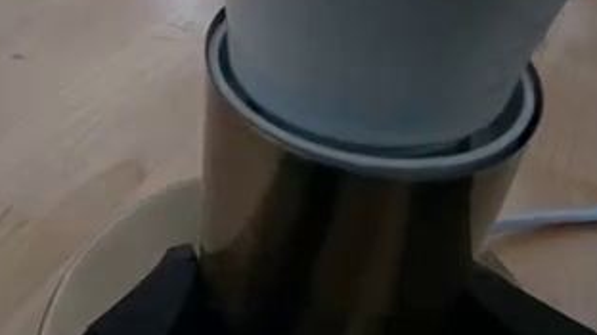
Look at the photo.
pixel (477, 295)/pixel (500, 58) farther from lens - pixel (477, 295)
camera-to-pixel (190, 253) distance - 0.103 m
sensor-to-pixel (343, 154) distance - 0.066 m
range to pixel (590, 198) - 0.179 m
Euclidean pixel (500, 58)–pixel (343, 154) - 0.018 m
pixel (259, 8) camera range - 0.062 m
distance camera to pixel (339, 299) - 0.079 m
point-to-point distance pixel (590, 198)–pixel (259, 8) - 0.147 m
